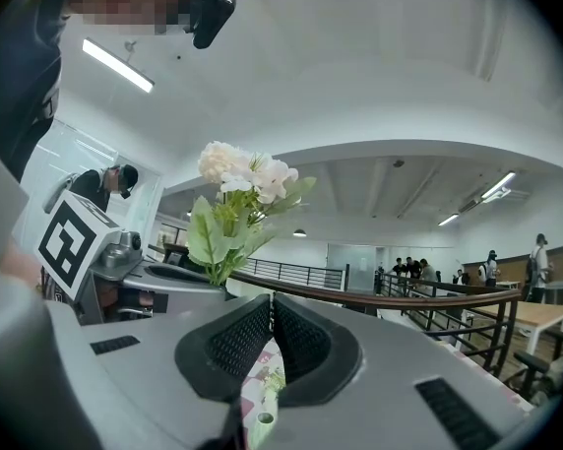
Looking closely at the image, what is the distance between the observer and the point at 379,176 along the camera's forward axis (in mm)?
3386

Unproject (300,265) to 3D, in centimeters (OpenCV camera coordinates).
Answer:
(84.6, 176.4, 640.1)

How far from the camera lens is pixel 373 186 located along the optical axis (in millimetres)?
3845

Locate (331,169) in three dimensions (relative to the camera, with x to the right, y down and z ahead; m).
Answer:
(1.265, -1.382, 3.556)

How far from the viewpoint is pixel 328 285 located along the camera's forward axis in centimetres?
587.9

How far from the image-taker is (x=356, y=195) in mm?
4486

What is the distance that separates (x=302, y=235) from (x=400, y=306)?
4833mm

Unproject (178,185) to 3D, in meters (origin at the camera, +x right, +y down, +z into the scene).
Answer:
(-1.809, -0.694, 2.240)

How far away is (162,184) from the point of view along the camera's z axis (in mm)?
2322

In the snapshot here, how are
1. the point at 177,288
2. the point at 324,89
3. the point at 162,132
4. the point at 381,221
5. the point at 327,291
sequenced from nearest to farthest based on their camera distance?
the point at 177,288
the point at 327,291
the point at 324,89
the point at 162,132
the point at 381,221

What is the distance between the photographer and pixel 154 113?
182.8cm

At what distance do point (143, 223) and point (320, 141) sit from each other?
3126mm

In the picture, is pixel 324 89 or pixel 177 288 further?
pixel 324 89

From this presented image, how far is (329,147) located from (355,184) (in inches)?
128.13

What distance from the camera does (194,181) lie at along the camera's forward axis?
2.08 meters

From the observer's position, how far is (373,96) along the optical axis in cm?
113.9

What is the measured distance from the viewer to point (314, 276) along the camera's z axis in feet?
20.37

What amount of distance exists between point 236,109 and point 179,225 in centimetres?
514.5

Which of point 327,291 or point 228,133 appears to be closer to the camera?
point 327,291

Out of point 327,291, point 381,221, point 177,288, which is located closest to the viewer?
point 177,288

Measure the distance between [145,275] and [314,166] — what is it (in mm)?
3886

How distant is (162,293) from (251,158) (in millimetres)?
152

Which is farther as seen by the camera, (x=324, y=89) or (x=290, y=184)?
(x=324, y=89)
